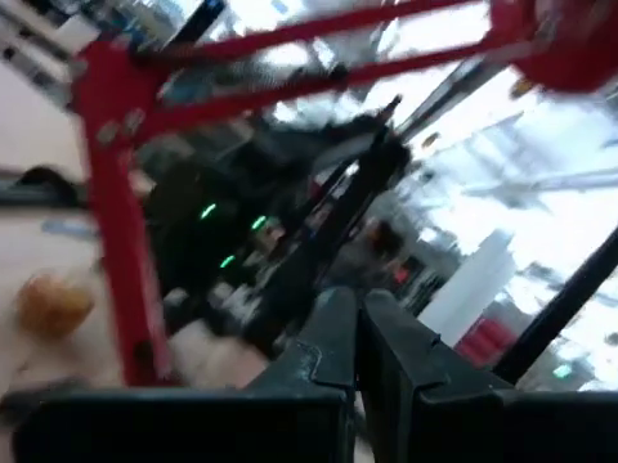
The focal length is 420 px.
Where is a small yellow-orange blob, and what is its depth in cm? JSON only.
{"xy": [50, 305], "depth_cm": 36.7}
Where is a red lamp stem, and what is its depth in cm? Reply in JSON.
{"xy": [119, 245], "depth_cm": 21.1}
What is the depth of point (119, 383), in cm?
39.8
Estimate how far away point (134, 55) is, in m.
0.21
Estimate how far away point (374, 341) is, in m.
0.08
